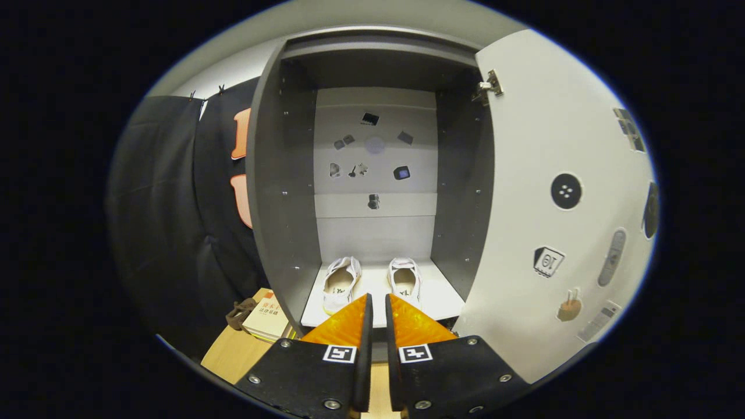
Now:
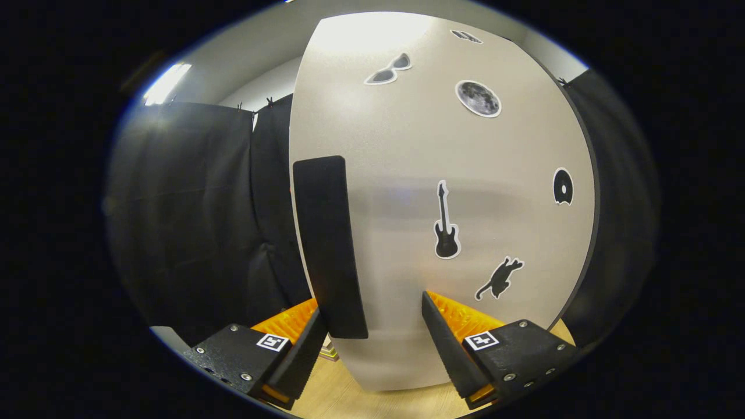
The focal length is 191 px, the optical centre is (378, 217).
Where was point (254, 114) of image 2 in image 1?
[203, 102]
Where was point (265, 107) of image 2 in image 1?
[215, 95]
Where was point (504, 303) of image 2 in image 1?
hidden
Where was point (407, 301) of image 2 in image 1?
hidden
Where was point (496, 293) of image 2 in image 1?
hidden
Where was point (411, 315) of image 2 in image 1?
hidden
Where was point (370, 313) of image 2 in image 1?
hidden
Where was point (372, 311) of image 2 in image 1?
hidden
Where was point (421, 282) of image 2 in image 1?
hidden
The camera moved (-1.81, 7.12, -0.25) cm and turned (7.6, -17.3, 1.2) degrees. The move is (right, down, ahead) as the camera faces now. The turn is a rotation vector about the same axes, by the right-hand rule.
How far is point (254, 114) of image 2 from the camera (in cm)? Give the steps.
Match in image 1: (203, 102)
Lens distortion: too large to triangulate
Depth by eye ≈ 84.9 cm
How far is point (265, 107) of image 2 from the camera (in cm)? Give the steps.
Match in image 1: (215, 95)
Lens distortion: too large to triangulate
Depth by eye ≈ 84.2 cm
